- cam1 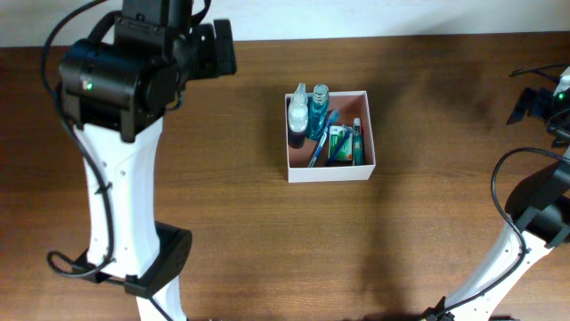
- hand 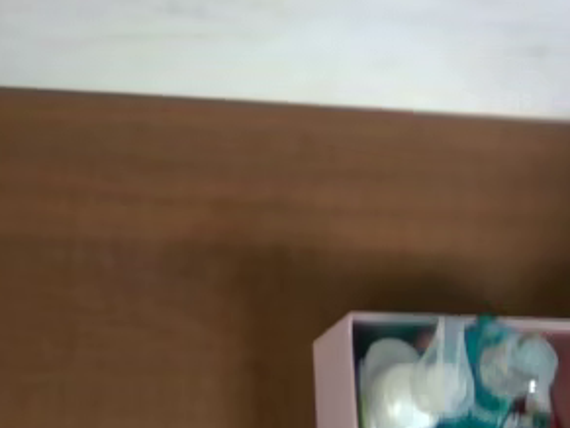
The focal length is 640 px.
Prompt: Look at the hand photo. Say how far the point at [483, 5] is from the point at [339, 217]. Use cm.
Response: 20 centimetres

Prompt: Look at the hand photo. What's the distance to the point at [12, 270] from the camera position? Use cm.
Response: 51 centimetres

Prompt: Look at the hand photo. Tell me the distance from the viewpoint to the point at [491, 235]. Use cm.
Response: 63 centimetres

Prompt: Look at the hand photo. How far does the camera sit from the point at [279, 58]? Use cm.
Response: 58 centimetres

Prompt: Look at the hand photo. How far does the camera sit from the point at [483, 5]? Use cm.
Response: 54 centimetres

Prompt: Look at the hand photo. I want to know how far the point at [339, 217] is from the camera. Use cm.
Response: 60 centimetres

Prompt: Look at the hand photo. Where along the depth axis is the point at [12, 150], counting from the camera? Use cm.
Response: 56 centimetres

